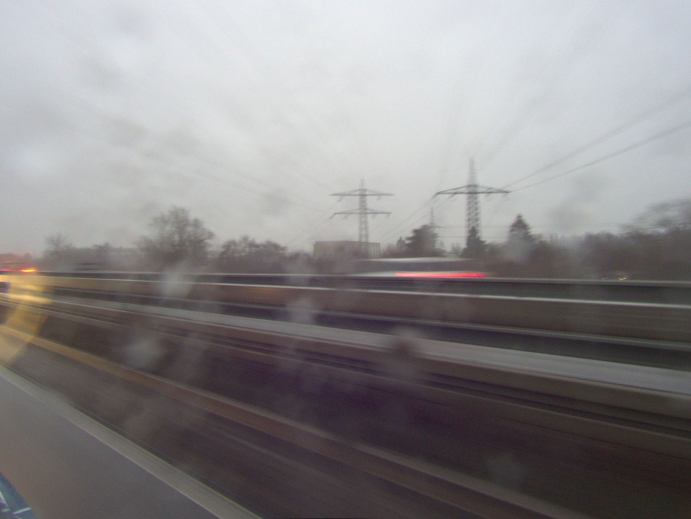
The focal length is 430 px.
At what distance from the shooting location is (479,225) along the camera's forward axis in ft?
13.1

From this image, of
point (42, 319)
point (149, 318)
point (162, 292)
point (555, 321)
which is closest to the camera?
point (555, 321)

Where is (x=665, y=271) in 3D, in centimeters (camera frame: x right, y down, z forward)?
(243, 9, 337)

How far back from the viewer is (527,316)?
110 inches

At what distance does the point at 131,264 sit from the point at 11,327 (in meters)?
38.6

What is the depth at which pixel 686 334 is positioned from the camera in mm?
2256

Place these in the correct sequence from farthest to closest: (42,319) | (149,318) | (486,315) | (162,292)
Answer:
1. (149,318)
2. (42,319)
3. (162,292)
4. (486,315)

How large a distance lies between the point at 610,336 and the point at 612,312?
14 cm

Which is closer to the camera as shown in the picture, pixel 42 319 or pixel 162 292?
pixel 162 292

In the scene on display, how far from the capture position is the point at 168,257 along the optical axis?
41.8 meters

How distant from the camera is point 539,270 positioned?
12.8 feet

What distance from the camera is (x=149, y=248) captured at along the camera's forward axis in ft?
237

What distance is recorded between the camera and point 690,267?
3.39 meters

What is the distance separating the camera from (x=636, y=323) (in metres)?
2.41

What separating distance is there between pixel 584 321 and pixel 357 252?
298cm

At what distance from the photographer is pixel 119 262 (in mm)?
46975

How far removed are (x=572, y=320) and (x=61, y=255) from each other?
73.6 meters

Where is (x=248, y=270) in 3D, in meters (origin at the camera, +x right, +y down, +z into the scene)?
(-7.28, 0.77, 32.21)

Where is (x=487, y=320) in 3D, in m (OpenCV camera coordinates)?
(0.96, 0.40, 2.98)

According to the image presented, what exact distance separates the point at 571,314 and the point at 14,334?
10496 mm

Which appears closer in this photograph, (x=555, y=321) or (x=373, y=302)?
(x=555, y=321)

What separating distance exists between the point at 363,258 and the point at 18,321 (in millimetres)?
8468

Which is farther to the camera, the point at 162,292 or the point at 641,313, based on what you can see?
the point at 162,292
